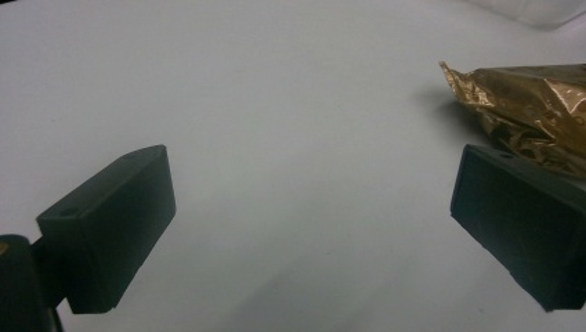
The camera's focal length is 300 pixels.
### Is the spot at pixel (x=348, y=172) set back farther from the camera than the spot at pixel (x=304, y=64)?
Nope.

### Is the spot at pixel (x=535, y=309) set back farther from the camera than the spot at pixel (x=264, y=97)?
Nope.

### Is the spot at pixel (x=444, y=15) set back farther from the camera than the spot at pixel (x=228, y=219)?
Yep.

### What distance is the spot at pixel (x=408, y=183) from the camera at, in metres? Roughly is fine.
It's 0.16 metres away.

### Estimate how far the spot at pixel (x=264, y=97) lies from the spot at pixel (x=228, y=219) in the physical scene. In metres, please. Roughly is fine.
That's roughly 0.10 metres.

